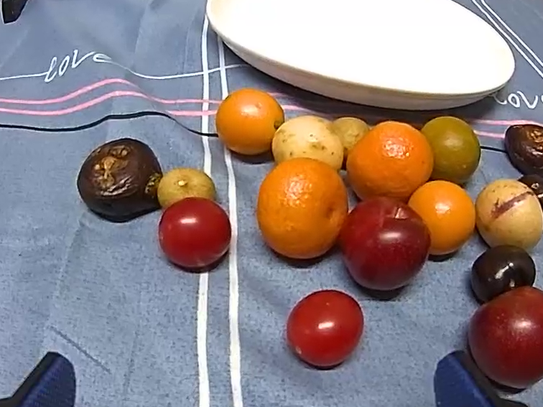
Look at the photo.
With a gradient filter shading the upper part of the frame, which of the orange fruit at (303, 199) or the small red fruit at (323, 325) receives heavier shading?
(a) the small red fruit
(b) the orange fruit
b
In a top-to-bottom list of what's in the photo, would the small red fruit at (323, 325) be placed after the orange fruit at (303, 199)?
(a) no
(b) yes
b
